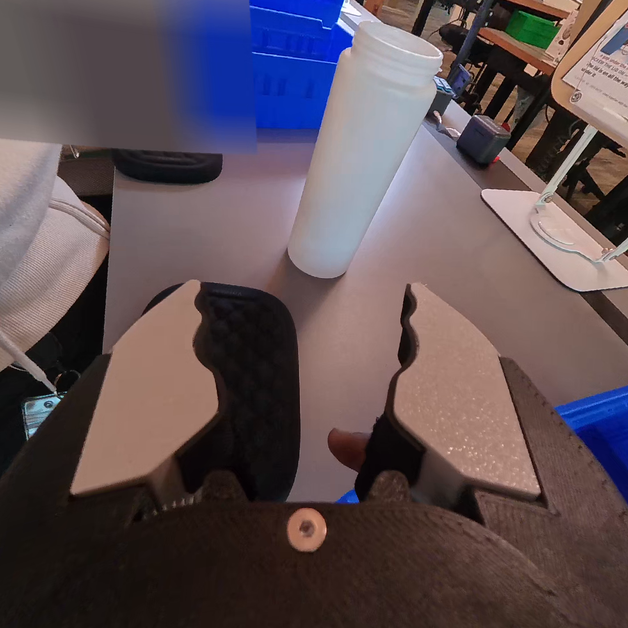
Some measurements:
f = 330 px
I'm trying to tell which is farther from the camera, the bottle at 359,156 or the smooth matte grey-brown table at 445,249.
smooth matte grey-brown table
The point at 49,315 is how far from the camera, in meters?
0.259
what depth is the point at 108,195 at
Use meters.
0.445
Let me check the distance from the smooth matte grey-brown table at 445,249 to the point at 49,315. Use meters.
0.433
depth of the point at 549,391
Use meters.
0.338
